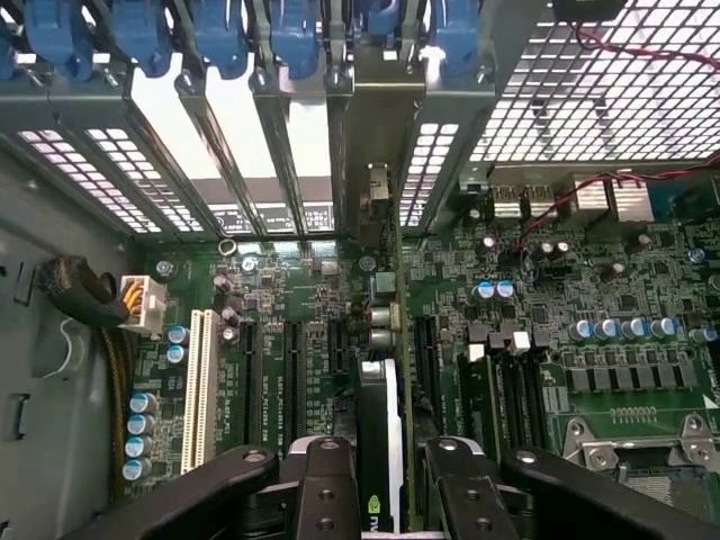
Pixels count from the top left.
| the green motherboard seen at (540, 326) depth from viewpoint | 21.4 cm |
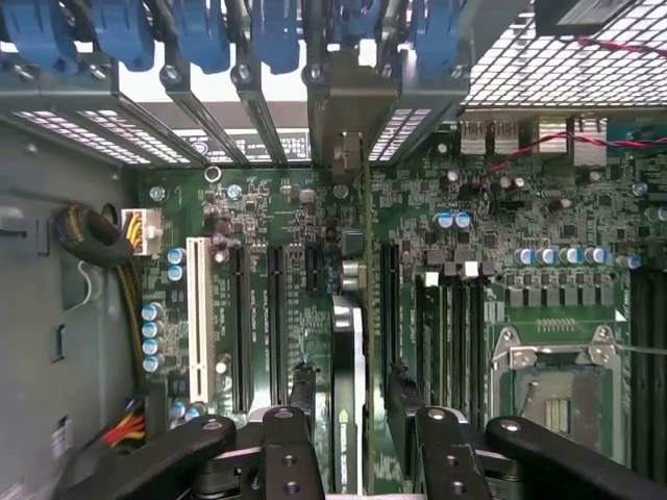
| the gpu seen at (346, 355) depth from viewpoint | 15.6 cm |
